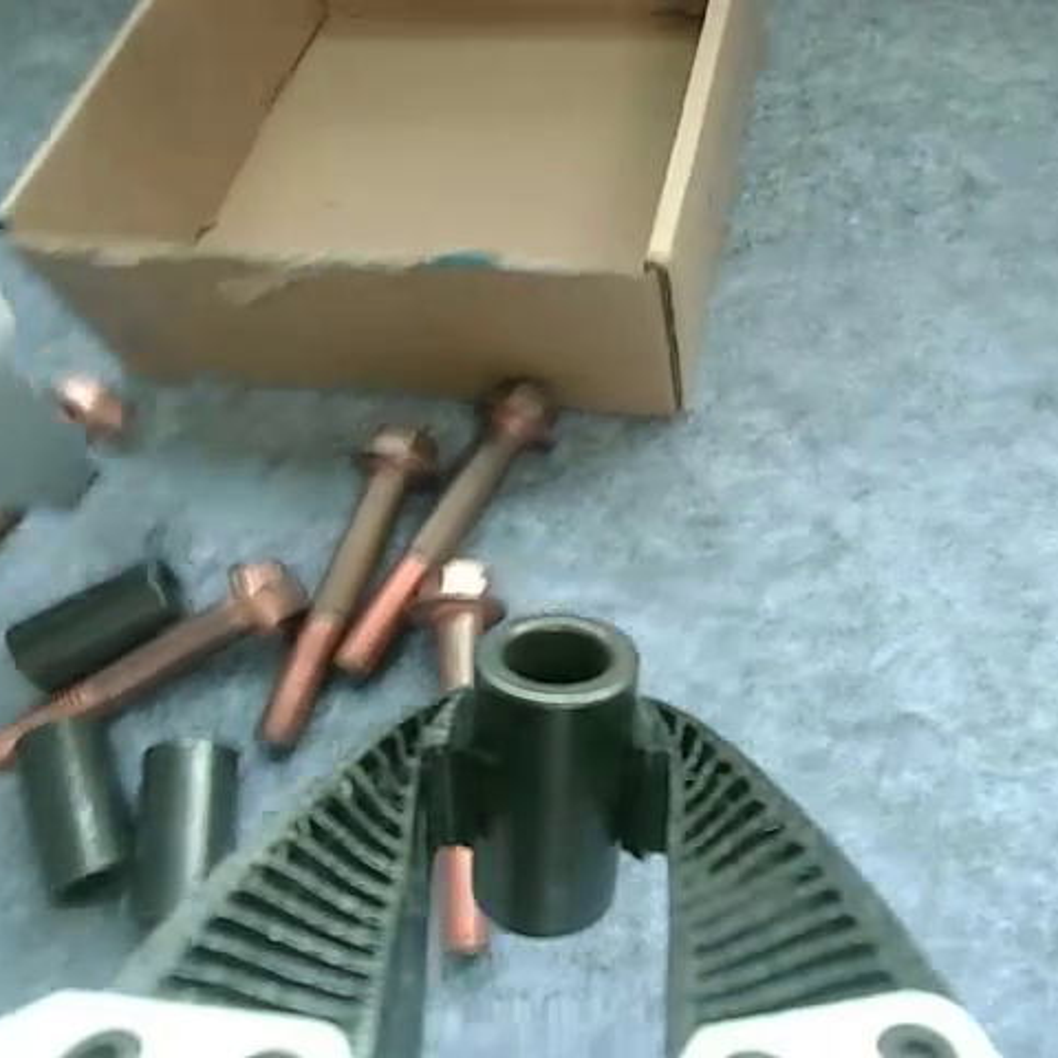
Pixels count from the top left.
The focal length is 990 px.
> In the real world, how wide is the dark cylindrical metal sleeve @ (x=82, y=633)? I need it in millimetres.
16
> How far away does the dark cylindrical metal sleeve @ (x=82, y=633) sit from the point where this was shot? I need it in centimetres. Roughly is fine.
21
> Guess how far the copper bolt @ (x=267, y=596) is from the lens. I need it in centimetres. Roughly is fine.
20
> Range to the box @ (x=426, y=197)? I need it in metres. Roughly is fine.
0.28
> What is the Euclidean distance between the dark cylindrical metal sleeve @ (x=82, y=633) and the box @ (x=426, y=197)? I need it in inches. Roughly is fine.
6
